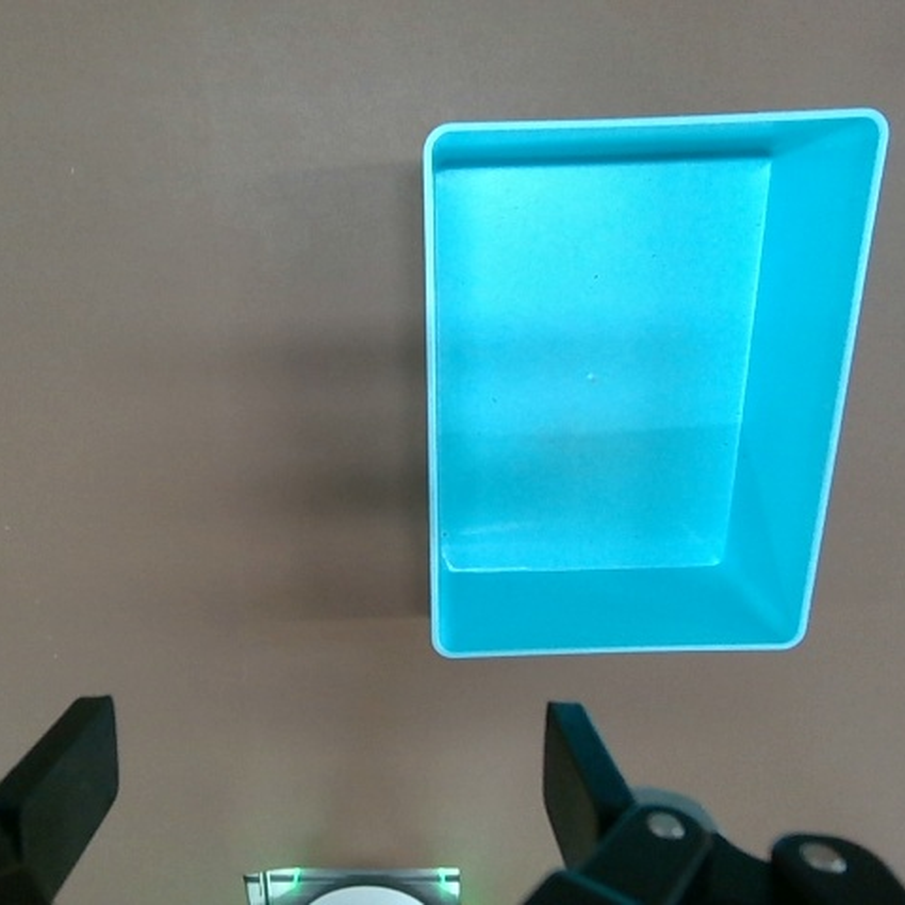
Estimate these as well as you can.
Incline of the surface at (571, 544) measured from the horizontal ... 1 degree
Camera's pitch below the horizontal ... 71 degrees
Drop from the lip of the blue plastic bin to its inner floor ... 10 cm
